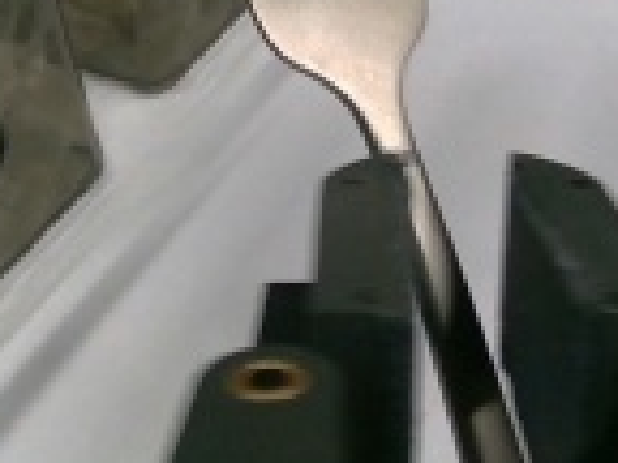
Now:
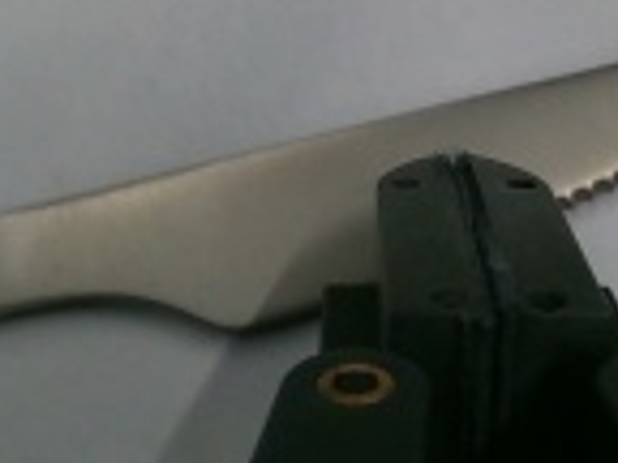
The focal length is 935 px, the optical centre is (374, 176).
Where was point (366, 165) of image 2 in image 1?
moved
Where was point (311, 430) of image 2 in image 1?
on the gripper
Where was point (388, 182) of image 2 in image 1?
on the gripper
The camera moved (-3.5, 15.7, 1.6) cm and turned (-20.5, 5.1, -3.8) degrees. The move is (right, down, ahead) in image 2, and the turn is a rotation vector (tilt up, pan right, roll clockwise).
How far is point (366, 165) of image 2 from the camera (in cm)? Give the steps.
Same point in image 1: it moved, so can't triangulate
Depth ≈ 10.0 cm
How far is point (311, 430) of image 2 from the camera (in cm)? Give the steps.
Same point in image 1: it moves with the camera, so can't triangulate
Depth ≈ 6.4 cm
